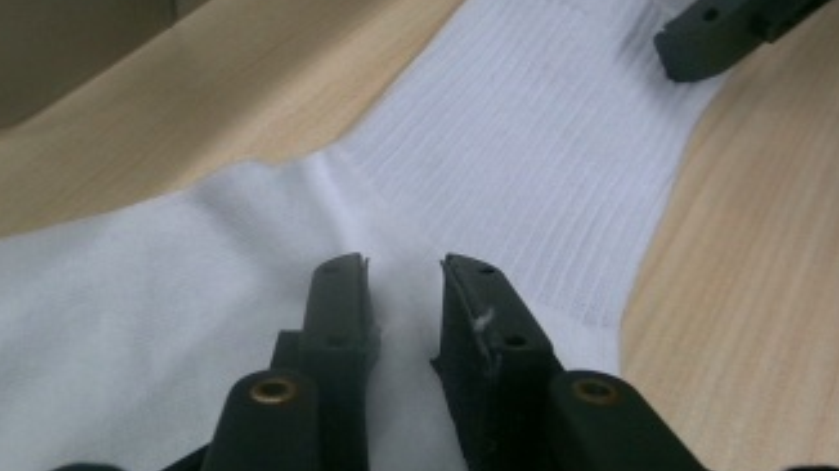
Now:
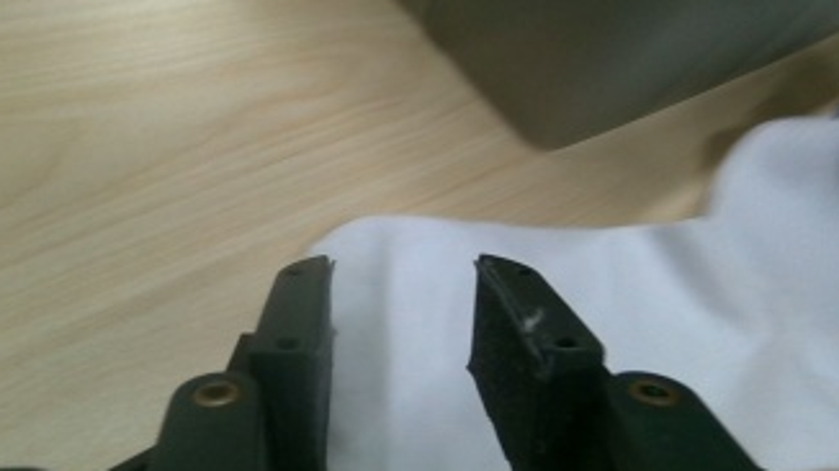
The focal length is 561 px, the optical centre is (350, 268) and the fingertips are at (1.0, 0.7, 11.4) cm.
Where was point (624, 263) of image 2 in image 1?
[158, 247]
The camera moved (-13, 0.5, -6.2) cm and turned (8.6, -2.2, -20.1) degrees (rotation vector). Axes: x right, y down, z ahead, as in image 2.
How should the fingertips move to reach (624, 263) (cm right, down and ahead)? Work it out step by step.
In image 1: (158, 247)
Lens distortion: small
Corrected for the turn = (158, 247) rotated by (-8.6, 2.2, 20.1) degrees = (186, 269)
Shift in x = 186 - 624 = -438 px
Pixels from centre = 186 - 350 = -164 px
Depth = (focal length × move right - pixels from centre × move ahead) / shift = (561 × (-13) - (-164) × (-6.2)) / (-438) = (-7293 - 1016.8) / (-438) = -8309.8 / (-438) = 19.0 cm
Right of the camera = (x - centre x) × depth / focal length = (624 - 350) × 19.0 / 561 = 9.3 cm
Down from the camera = (y - centre y) × depth / focal length = (263 - 268) × 19.0 / 561 = -0.2 cm
Offset = (right, down, depth) - fingertips = (9.3, -0.2, 19.0) - (1.0, 0.7, 11.4) = (8.3, -0.9, 7.6) cm
If I closed now, would that point be between the fingertips? no
